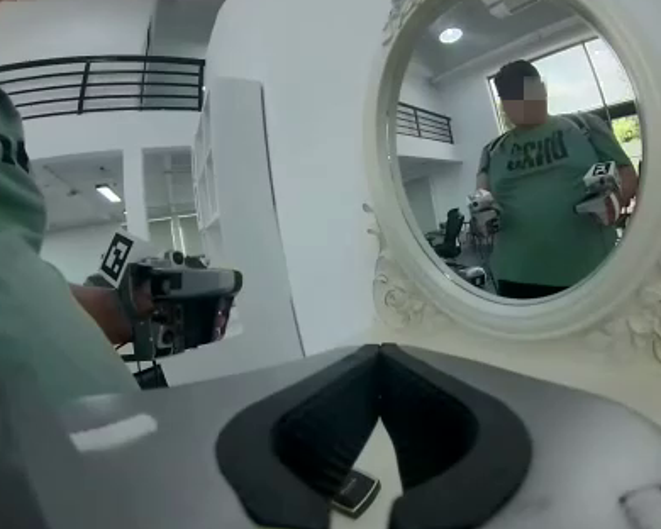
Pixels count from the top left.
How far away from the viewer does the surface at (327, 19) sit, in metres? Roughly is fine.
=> 0.57 metres.
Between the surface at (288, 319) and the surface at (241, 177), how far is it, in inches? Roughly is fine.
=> 26 inches.
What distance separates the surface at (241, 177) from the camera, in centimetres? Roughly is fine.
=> 107 centimetres.
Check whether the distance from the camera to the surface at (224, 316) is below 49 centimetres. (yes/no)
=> Yes.
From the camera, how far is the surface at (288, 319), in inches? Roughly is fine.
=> 48 inches.
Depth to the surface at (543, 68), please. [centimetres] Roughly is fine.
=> 23 centimetres.
